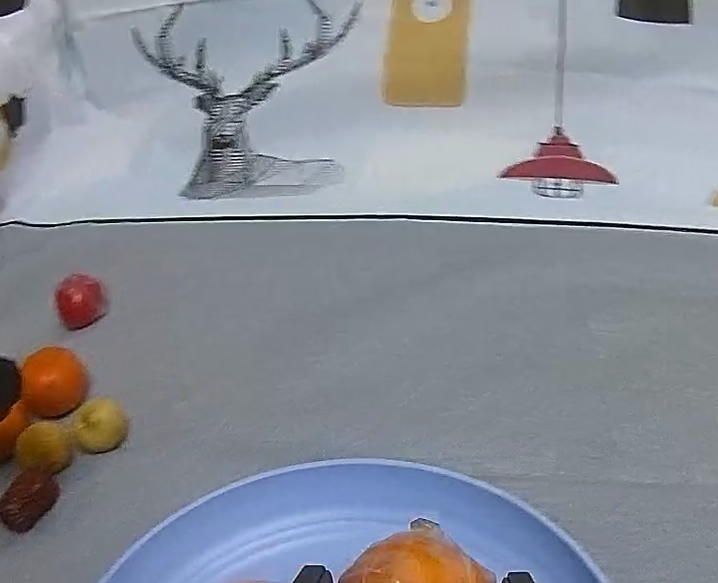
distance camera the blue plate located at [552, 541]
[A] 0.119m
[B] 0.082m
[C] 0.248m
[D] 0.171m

[C] 0.248m

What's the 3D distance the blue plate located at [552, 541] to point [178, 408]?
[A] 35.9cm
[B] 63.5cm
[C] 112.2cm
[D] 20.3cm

[D] 20.3cm

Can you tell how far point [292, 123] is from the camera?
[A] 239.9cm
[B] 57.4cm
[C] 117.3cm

[B] 57.4cm

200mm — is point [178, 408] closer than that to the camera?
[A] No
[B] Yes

[A] No

